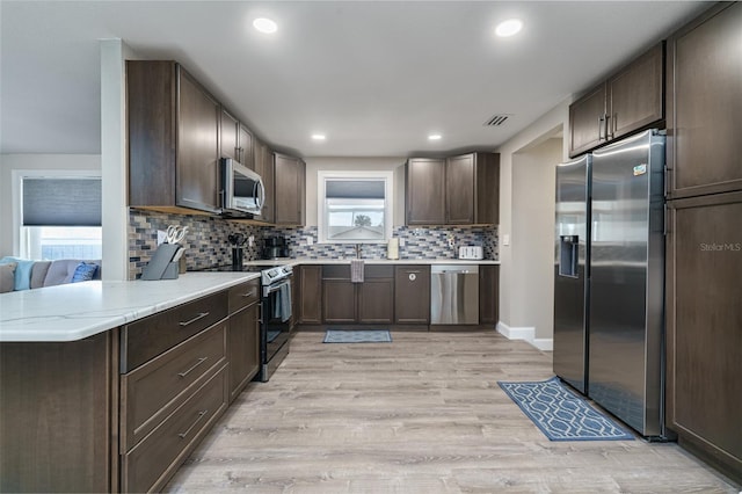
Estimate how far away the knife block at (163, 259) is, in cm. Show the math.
Edge pixels: (142, 270), (178, 270)
True size ≈ 22.9 cm
Size in the image = 178 - 142 = 36 px
Focal length ≈ 340 px
Depth = focal length × true size / size in the image = 340 × 22.9 / 36 = 216.3 cm
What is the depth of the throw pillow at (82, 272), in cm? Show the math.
Edge pixels: (70, 282), (98, 265)
True size ≈ 35.5 cm
Size in the image = √((98 - 70)² + (282 - 265)²) = 33 px
Depth = focal length × true size / size in the image = 340 × 35.5 / 33 = 365.8 cm
